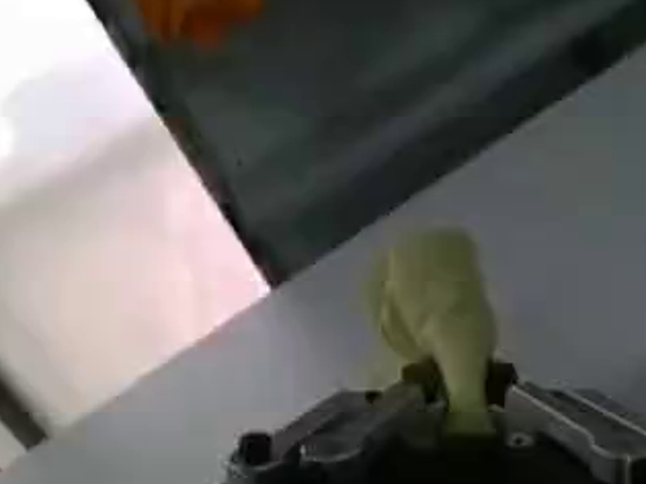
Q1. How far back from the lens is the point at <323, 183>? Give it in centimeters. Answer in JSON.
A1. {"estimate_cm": 113.2}

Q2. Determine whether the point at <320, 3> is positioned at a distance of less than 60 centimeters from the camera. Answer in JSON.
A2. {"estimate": false}

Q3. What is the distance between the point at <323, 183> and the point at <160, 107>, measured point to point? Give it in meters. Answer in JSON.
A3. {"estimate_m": 0.285}

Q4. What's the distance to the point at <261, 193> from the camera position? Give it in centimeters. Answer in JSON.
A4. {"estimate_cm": 124.4}

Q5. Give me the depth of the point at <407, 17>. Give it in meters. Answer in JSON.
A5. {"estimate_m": 1.503}

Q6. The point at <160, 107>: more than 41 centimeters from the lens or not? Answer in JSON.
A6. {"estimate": true}

